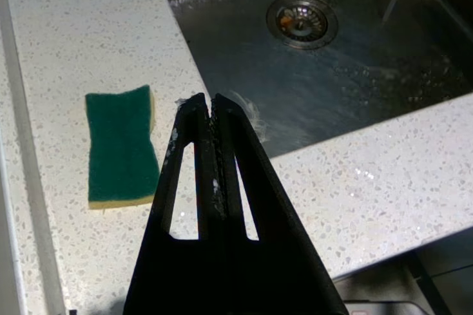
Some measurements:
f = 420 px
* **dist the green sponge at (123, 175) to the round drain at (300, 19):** 20.1 inches.
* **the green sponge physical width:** 2.0 inches.
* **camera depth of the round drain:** 27.9 inches.
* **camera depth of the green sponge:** 12.8 inches.
